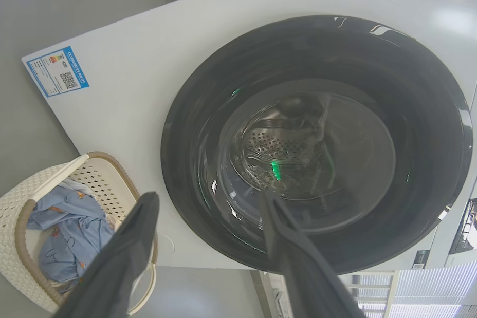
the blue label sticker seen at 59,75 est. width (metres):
0.066
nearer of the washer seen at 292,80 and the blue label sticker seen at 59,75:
washer
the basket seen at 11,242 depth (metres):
0.298
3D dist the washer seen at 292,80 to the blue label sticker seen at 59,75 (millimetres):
374
